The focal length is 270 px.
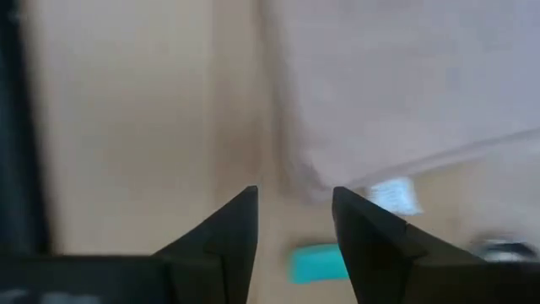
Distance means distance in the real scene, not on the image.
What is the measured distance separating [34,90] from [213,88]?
69 mm

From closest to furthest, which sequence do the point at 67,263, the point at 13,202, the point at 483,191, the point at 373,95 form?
the point at 67,263, the point at 13,202, the point at 373,95, the point at 483,191

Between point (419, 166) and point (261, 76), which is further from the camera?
point (419, 166)

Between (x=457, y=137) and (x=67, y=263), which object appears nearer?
(x=67, y=263)

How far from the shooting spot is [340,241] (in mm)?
91

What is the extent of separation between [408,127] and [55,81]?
0.17 meters

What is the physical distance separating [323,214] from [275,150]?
0.149ft

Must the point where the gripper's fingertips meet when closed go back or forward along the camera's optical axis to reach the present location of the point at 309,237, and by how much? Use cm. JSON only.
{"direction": "forward", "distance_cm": 3.9}

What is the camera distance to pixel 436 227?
0.17 m

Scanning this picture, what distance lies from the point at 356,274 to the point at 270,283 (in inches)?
3.21

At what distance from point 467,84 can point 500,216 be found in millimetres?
99

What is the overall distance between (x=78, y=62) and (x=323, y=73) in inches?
4.11

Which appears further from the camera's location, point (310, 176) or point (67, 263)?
point (310, 176)

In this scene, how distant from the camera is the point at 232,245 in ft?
0.20

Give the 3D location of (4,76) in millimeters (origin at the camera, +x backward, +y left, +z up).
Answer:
(-101, 99, 28)

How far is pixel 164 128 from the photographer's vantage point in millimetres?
119

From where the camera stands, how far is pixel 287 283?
150 millimetres

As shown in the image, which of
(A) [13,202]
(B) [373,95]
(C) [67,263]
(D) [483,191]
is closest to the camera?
(C) [67,263]

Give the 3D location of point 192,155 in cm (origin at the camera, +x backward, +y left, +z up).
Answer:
(-12.4, 3.5, -0.2)

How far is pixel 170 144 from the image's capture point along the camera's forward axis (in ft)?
0.40

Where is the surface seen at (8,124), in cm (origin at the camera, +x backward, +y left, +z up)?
(-10.3, 9.9, 1.0)

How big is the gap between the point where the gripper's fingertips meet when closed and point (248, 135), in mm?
38

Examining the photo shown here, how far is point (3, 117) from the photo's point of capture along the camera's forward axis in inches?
3.99

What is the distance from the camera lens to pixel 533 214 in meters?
0.19

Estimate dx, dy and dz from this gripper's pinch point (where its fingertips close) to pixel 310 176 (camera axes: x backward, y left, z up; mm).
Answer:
(-31, -11, 6)

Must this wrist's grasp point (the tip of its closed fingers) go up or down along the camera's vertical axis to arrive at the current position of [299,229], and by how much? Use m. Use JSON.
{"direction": "down", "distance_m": 0.023}

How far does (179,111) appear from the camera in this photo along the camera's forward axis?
0.12m
